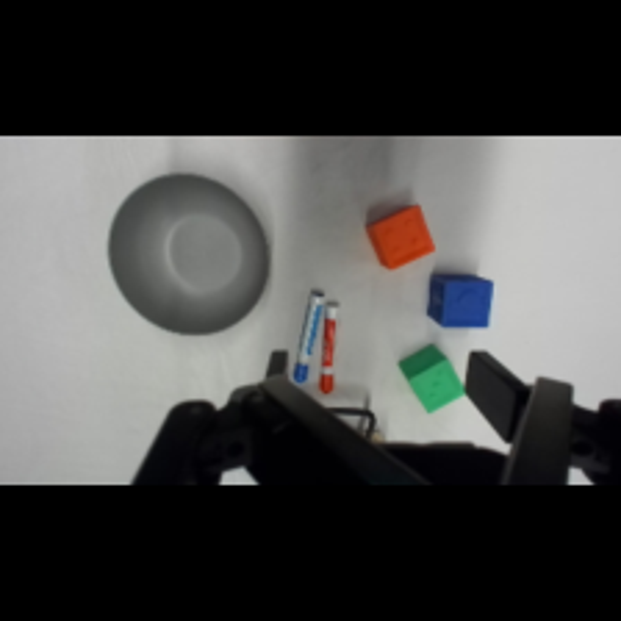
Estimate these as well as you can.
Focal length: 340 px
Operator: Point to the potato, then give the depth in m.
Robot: I can't spot any potato.
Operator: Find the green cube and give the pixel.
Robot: (431,378)
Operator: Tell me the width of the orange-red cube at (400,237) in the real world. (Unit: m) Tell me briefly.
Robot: Around 0.059 m, I'd say.
